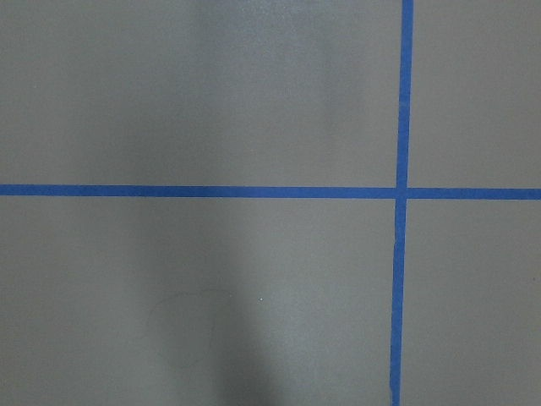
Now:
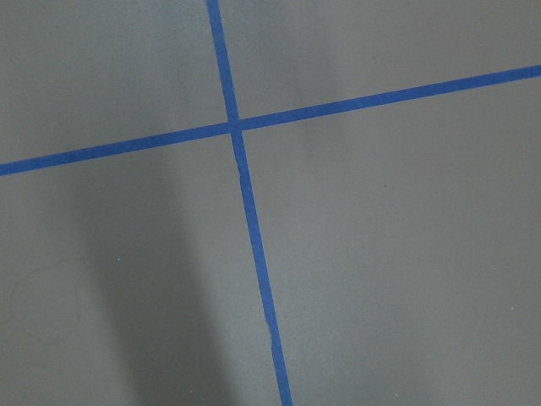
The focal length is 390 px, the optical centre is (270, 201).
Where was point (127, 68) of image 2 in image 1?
[310, 118]
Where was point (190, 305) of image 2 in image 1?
[320, 357]
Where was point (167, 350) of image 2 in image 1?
[288, 396]
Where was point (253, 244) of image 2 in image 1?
[393, 311]
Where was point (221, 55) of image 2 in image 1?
[404, 123]
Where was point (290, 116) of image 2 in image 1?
[457, 194]
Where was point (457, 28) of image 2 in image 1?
out of view
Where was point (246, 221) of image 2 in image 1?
[392, 286]
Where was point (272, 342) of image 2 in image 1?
out of view
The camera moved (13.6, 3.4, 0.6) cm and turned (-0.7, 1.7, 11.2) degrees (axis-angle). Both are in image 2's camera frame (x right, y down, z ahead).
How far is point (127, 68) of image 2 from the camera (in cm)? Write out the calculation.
In image 1: (310, 118)
Lens distortion: small
With the camera's turn undone = (310, 118) rotated by (0.7, -1.7, -11.2) degrees = (281, 108)
Shift in x = 281 - 127 = 154 px
Pixels from centre = 281 - 270 = 11 px
Depth = (focal length × move right - pixels from centre × move ahead) / shift = (390 × 13.6 - 11 × 0.6) / 154 = (5304 - 6.6) / 154 = 5297.4 / 154 = 34.4 cm
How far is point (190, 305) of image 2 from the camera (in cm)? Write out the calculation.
In image 1: (320, 357)
Lens distortion: small
With the camera's turn undone = (320, 357) rotated by (0.7, -1.7, -11.2) degrees = (337, 339)
Shift in x = 337 - 190 = 147 px
Pixels from centre = 337 - 270 = 67 px
Depth = (focal length × move right - pixels from centre × move ahead) / shift = (390 × 13.6 - 67 × 0.6) / 147 = (5304 - 40.2) / 147 = 5263.8 / 147 = 35.8 cm
